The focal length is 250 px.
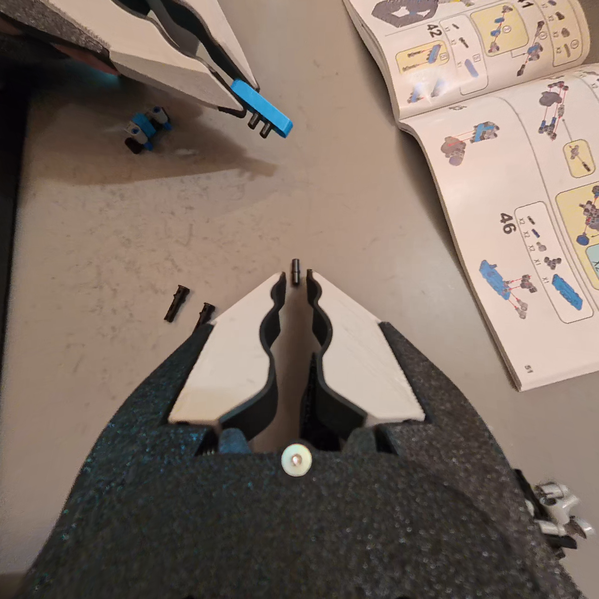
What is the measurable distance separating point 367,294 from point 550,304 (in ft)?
0.33

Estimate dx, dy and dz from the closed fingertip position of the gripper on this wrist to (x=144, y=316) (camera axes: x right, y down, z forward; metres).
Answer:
(-0.100, 0.026, 0.010)

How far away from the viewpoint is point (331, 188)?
0.17m

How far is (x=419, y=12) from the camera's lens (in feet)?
0.58

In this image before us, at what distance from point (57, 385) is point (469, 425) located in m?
0.22

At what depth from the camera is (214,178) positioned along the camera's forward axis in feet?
0.59

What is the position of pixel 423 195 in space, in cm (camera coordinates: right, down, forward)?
(8.1, -6.8, 16.4)

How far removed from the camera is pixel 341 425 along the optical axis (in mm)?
71

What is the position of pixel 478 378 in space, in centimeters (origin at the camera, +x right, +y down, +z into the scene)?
(9.9, 4.4, 13.9)

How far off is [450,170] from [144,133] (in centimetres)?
21.1

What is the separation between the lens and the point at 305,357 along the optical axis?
14.9 centimetres

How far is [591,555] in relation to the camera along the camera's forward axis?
0.389ft

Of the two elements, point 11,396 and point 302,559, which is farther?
point 11,396

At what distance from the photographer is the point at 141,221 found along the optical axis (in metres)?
0.18

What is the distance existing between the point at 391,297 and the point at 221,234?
118mm

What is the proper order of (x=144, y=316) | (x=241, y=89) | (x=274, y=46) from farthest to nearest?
(x=274, y=46)
(x=144, y=316)
(x=241, y=89)

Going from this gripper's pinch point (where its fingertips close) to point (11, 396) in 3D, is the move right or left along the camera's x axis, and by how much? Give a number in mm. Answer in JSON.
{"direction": "left", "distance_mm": 180}

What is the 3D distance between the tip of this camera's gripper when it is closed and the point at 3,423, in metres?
0.20

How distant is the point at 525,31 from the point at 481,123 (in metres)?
0.07

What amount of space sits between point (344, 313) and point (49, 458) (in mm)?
194

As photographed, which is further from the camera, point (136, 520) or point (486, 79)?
point (486, 79)

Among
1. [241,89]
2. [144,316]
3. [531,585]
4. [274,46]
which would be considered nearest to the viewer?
[531,585]

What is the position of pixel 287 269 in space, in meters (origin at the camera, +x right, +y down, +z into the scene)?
(-0.008, -0.020, 0.162)

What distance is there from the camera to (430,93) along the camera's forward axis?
0.553 feet

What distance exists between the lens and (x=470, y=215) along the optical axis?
0.15 m

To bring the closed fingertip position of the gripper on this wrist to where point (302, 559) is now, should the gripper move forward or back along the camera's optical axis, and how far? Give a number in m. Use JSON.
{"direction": "back", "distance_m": 0.113}

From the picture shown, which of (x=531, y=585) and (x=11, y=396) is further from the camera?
(x=11, y=396)
